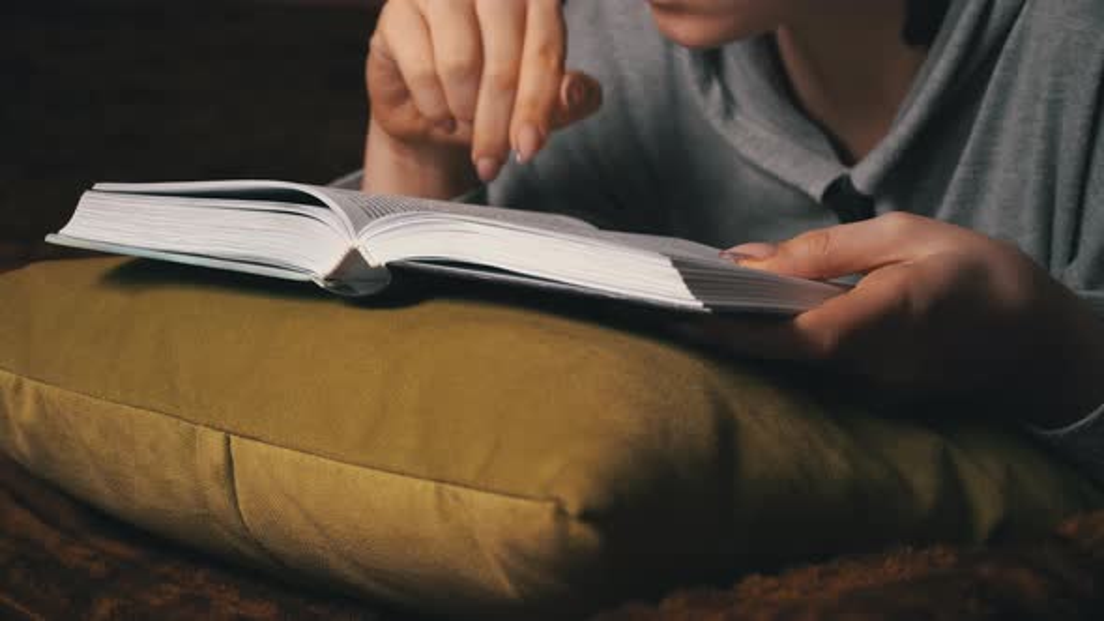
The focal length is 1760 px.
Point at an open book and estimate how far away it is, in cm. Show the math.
Pixel: (418, 244)
Endpoints: (81, 210), (839, 288)
Size in the image = sqrt((839 - 81)^2 + (288 - 210)^2) = 762 px
Actual size: about 27.0 cm
Depth = focal length * actual size / size in the image = 1760 * 27.0 / 762 = 62.4 cm
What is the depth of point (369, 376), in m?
0.593
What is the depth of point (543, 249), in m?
0.587
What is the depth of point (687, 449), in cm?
55.4
